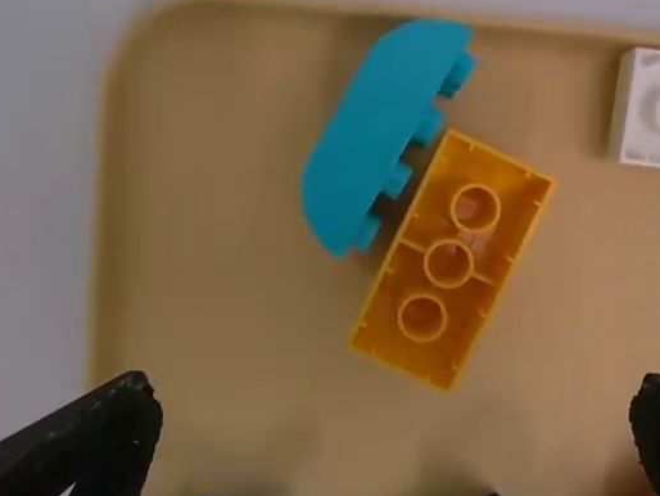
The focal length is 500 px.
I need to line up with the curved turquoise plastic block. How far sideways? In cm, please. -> left: 0.5
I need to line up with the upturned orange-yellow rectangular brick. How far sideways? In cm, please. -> right: 1.6
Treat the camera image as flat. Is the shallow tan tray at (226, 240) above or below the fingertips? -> above
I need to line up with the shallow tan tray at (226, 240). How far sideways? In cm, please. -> left: 5.2
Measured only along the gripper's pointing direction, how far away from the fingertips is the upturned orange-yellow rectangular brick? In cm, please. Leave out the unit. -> 4.8
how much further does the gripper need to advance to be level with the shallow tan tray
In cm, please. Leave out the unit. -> 6.9
